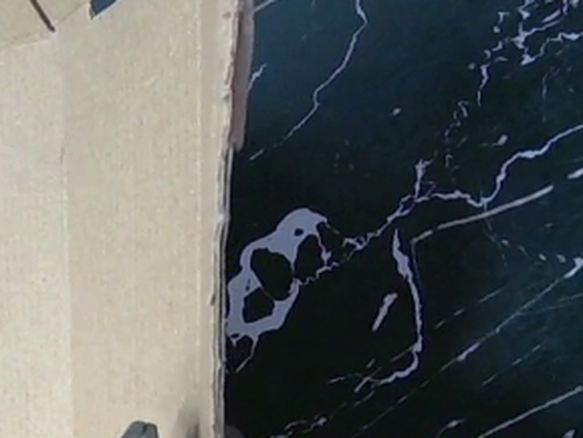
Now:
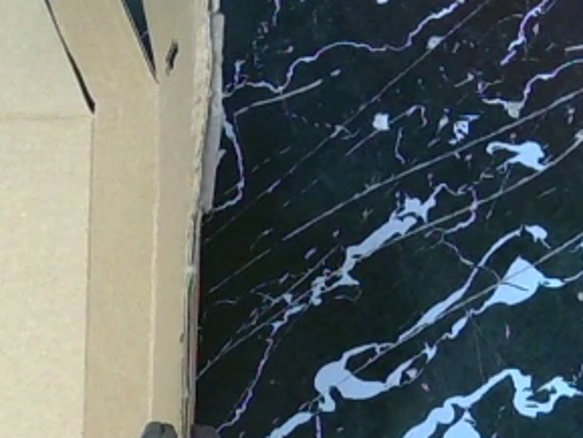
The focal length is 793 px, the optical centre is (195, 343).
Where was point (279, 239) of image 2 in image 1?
[473, 436]
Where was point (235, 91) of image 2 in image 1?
[414, 207]
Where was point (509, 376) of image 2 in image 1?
out of view
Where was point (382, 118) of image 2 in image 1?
out of view
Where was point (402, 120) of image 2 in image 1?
out of view
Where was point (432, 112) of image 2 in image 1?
out of view
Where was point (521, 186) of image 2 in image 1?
out of view
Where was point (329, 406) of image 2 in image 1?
out of view
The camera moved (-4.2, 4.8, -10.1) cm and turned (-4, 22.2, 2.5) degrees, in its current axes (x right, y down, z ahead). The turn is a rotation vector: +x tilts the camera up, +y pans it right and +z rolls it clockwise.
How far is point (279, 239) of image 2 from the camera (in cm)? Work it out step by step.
Same point in image 1: (473, 436)
Lens distortion: small
With the camera's turn undone = (473, 436) rotated by (4, -22.2, -2.5) degrees = (157, 371)
Parallax in y = 371 - 239 = 132 px
Pixels from centre = 371 - 343 = 28 px
Depth = (focal length * move down - pixels from centre * move ahead) / parallax = (793 * 4.8 - 28 * (-10.1)) / 132 = (3806.4 - (-282.8)) / 132 = 4089.2 / 132 = 31.0 cm
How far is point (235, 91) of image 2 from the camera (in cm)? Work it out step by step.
Same point in image 1: (414, 207)
Lens distortion: small
With the camera's turn undone = (414, 207) rotated by (4, -22.2, -2.5) degrees = (95, 151)
Parallax in x = 95 - 235 = -140 px
Pixels from centre = 95 - 195 = -100 px
Depth = (focal length * move right - pixels from centre * move ahead) / parallax = (793 * (-4.2) - (-100) * (-10.1)) / (-140) = (-3330.6 - 1010) / (-140) = -4340.6 / (-140) = 31.0 cm
